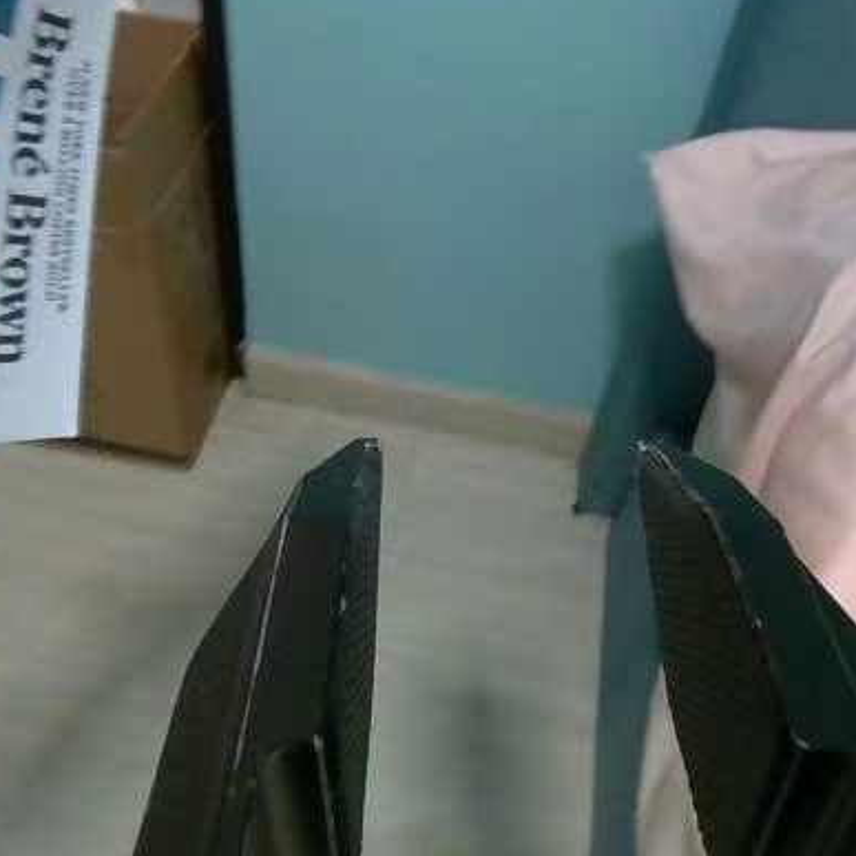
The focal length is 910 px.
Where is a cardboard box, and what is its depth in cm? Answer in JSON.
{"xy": [155, 352], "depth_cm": 83.4}
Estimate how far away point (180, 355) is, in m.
0.863
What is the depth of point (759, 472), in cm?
46.2
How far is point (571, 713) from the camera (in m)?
0.832
